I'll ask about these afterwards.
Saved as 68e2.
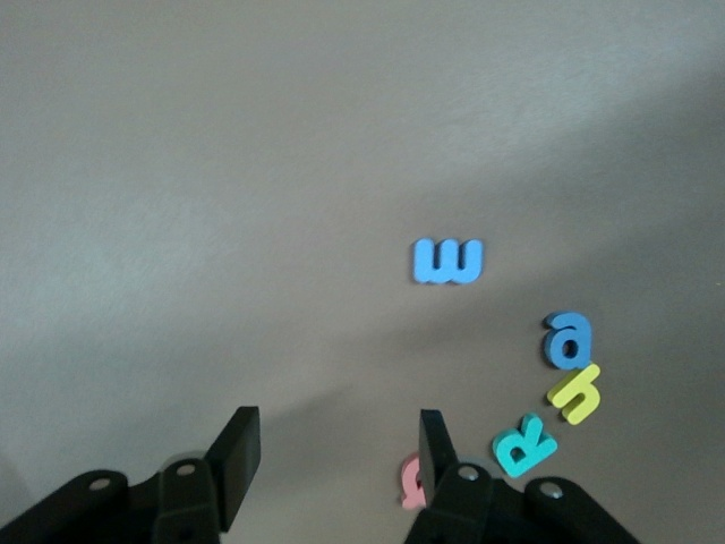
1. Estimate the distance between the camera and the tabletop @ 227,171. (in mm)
239 millimeters
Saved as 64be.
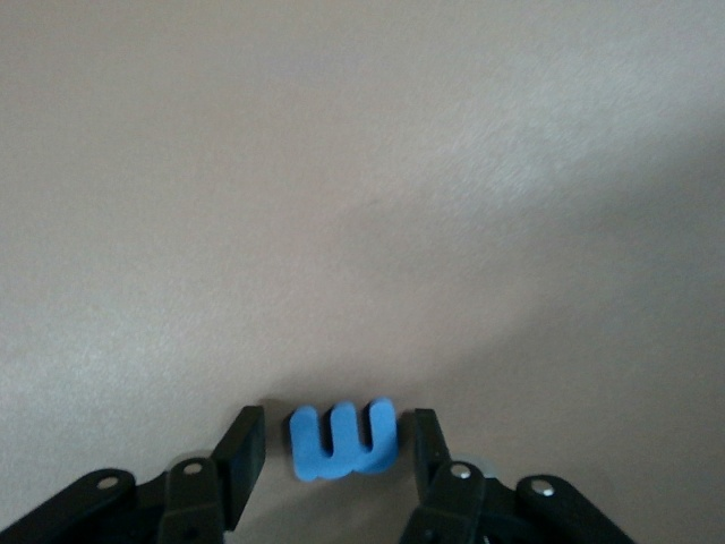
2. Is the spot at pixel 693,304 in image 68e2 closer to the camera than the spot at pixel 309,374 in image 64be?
no
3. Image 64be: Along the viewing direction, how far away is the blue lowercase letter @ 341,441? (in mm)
151 millimeters
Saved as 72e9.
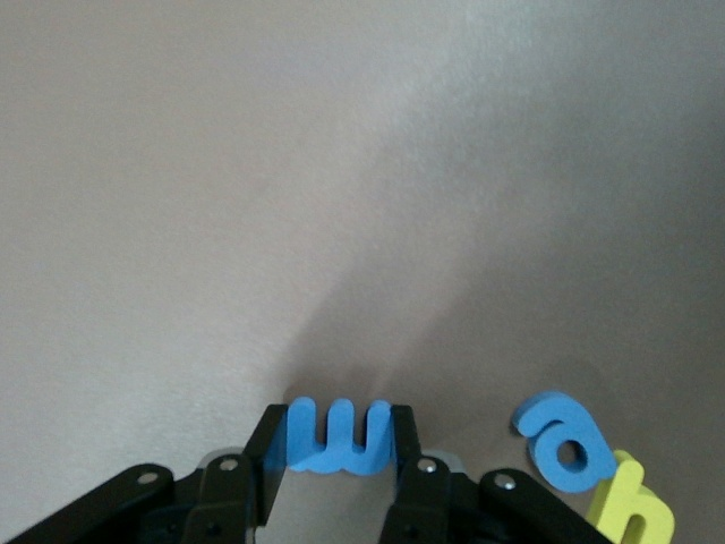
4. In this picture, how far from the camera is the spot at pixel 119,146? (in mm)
165 millimeters
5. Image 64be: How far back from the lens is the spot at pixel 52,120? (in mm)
160 millimeters
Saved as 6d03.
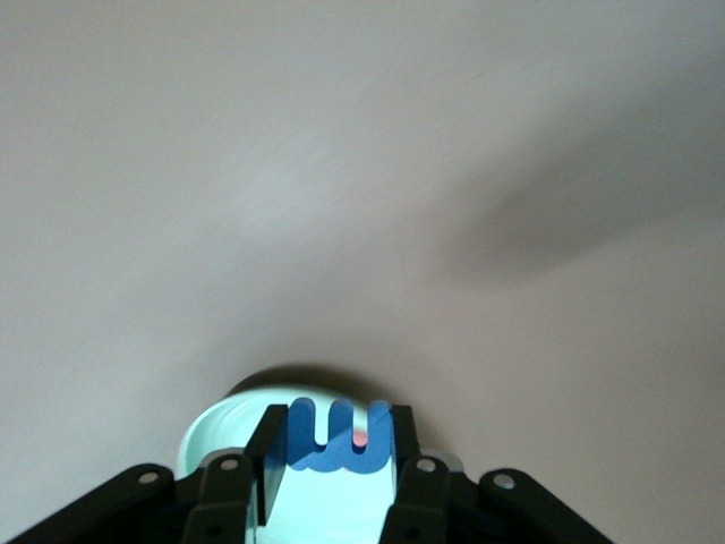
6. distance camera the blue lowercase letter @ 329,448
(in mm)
149 millimeters
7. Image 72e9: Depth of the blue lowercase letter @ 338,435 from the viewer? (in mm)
150 millimeters
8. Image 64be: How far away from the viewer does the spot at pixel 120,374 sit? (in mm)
158 millimeters
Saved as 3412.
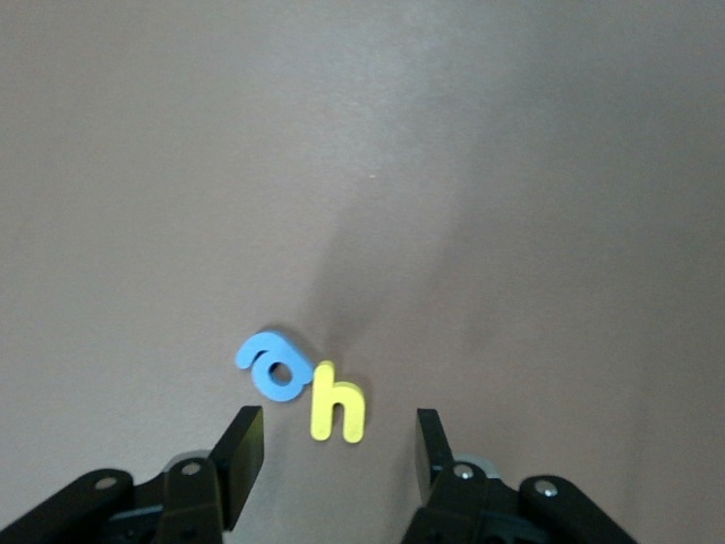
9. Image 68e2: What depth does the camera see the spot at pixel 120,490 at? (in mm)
104 millimeters
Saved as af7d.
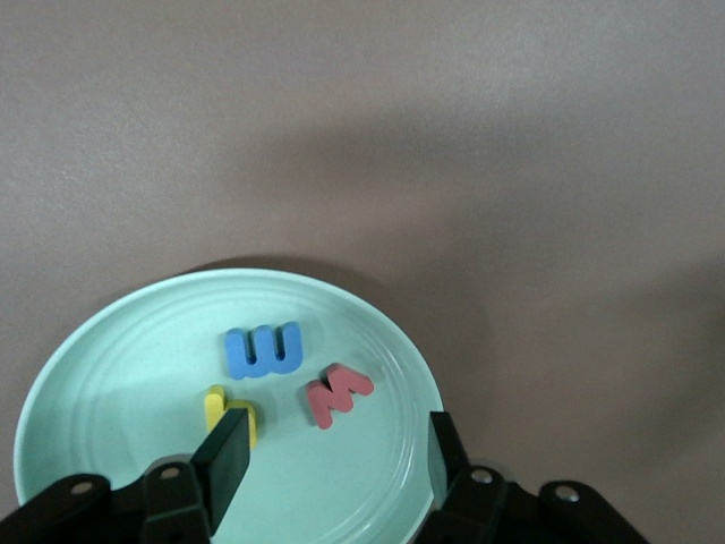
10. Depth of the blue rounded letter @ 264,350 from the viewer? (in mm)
214 millimeters
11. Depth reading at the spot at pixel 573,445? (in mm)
279 millimeters
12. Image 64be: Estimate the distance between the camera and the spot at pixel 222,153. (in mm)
161 millimeters
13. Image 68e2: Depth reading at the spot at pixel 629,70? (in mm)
240 millimeters
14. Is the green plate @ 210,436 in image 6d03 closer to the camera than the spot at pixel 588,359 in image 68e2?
no
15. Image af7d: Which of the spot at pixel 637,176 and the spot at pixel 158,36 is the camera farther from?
the spot at pixel 637,176
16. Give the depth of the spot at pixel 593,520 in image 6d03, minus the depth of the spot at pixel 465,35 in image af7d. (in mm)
101 millimeters
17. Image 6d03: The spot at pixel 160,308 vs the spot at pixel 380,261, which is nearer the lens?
the spot at pixel 380,261
